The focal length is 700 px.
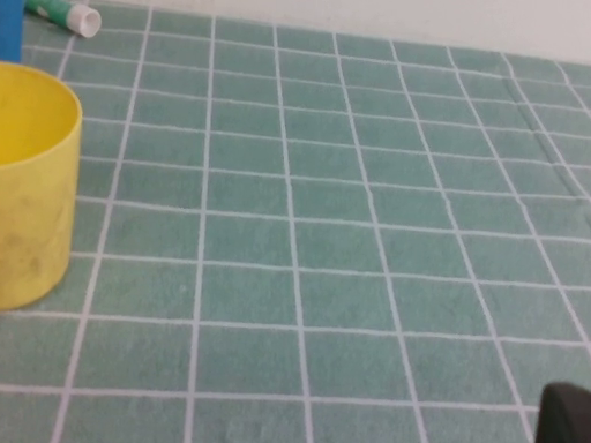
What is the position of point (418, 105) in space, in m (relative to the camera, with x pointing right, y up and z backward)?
(0.092, 0.087, -0.524)

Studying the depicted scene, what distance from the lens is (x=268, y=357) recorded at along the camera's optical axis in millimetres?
313

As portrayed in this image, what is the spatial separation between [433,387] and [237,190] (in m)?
0.161

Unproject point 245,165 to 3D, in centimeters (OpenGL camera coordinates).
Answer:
(-3.1, 3.4, -42.6)

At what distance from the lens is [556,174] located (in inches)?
18.98

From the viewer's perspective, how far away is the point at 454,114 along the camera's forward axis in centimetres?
52.2

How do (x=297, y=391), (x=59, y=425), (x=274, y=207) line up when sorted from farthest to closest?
(x=274, y=207) > (x=297, y=391) > (x=59, y=425)

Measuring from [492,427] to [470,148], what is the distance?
23.4cm

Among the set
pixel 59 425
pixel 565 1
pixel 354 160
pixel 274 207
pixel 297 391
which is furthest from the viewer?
pixel 565 1

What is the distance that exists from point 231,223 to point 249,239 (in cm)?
1.6

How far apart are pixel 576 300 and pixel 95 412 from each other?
25.9 cm

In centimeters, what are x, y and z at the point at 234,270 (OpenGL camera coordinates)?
(-3.1, -2.5, -35.3)

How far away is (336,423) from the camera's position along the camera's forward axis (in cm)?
29.3

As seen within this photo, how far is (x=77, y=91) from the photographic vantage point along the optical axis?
18.05 inches

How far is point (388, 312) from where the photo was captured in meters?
0.350

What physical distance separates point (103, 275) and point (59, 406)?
0.076m

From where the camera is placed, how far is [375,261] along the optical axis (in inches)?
14.88

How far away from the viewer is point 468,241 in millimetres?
407

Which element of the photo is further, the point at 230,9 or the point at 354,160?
the point at 230,9

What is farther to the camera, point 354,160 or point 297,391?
point 354,160

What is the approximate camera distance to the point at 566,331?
363 millimetres

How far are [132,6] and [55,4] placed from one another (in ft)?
0.225

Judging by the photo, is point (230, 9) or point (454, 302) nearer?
point (454, 302)
